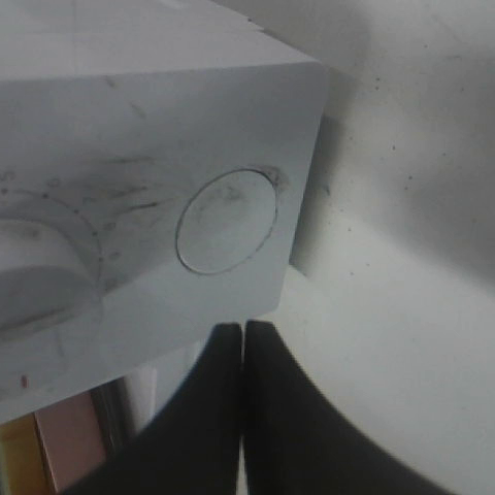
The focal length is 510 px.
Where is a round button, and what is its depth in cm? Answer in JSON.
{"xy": [227, 221], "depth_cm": 14.8}
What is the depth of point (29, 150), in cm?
10.4
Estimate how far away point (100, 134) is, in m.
0.112
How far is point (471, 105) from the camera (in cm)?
13.2
